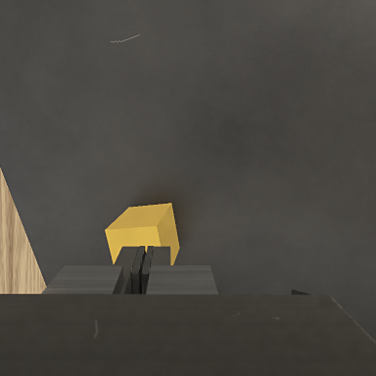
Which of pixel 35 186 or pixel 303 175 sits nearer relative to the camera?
pixel 303 175

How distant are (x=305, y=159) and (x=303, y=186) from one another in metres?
0.02

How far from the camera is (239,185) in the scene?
0.20m

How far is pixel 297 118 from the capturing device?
183mm

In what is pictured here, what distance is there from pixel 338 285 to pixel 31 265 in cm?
26.9

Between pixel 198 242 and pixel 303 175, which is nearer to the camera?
pixel 303 175

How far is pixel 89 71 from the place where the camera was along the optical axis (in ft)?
0.64

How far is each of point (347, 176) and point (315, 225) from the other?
0.129 feet

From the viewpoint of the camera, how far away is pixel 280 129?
18.6 centimetres

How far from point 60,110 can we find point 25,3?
7.8 cm

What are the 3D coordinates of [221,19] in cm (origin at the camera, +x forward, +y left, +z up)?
(17.3, -2.1, 10.8)

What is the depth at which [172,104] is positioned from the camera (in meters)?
0.19

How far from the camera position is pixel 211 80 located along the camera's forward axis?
0.18 m

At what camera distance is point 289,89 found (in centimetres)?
17.9

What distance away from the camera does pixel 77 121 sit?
0.21 meters

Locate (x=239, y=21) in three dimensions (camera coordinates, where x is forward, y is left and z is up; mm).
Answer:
(172, -32, 105)

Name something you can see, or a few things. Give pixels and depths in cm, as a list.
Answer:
- block [144,229]: 17.1 cm
